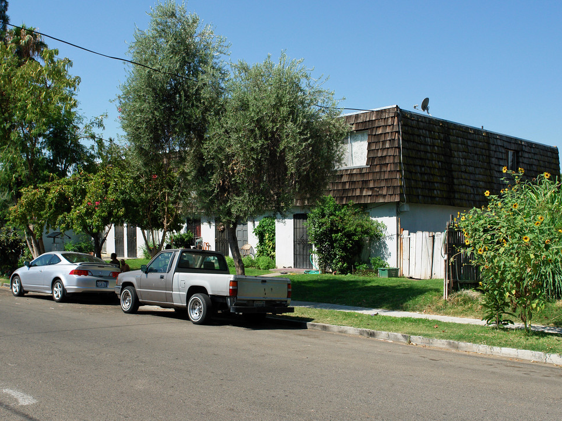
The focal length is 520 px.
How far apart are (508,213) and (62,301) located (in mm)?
11979

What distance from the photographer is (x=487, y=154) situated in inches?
922

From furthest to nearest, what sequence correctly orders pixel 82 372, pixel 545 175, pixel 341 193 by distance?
pixel 341 193, pixel 545 175, pixel 82 372

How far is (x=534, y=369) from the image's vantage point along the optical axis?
7744mm

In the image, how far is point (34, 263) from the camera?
16.0m

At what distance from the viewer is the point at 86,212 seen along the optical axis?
15651 mm

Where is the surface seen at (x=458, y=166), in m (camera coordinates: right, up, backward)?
(7.36, 1.83, -21.82)

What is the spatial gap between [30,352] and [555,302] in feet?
33.9

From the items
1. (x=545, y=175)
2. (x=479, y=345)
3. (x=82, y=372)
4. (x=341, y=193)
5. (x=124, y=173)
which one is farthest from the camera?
(x=341, y=193)

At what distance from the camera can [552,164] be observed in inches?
1068

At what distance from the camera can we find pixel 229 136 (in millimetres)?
12666

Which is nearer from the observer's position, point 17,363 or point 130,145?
point 17,363

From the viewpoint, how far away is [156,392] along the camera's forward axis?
5.73m

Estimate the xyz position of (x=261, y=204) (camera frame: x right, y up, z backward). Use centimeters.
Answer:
(-50, 14, -1311)

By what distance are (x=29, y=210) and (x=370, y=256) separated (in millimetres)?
12231

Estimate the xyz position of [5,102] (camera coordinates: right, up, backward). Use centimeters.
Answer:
(-1009, 398, -1883)

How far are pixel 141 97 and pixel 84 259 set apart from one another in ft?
17.6

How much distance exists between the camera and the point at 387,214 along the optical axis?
19599 mm

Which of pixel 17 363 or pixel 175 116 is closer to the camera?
pixel 17 363

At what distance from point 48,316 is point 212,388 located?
7.32 metres

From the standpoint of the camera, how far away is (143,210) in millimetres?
16078

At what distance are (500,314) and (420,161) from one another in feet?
35.5

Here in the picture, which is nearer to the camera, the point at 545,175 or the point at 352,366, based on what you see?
the point at 352,366
